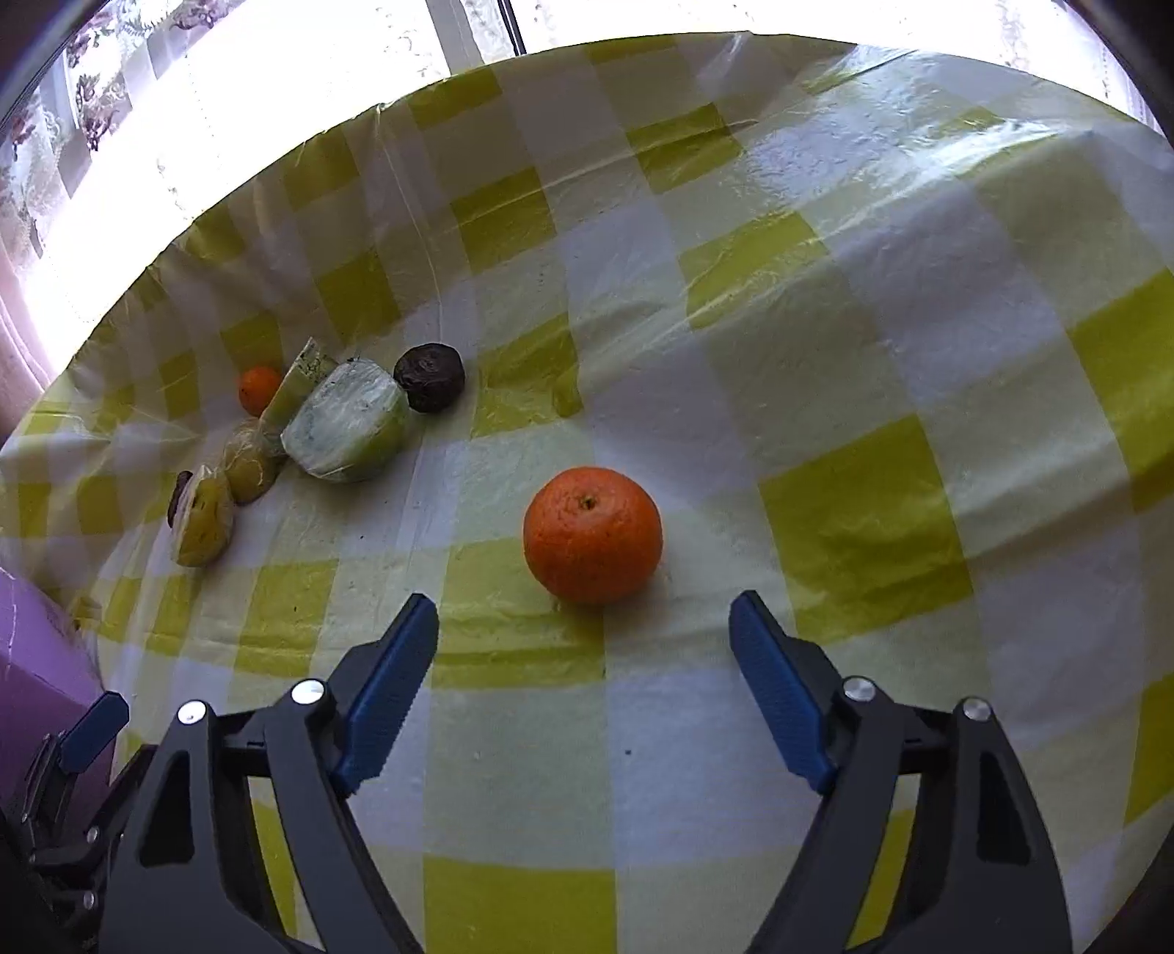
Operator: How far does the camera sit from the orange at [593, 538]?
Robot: 4.7 inches
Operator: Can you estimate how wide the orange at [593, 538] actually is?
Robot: 1.5 inches
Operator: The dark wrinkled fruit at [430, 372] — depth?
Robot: 8.2 inches
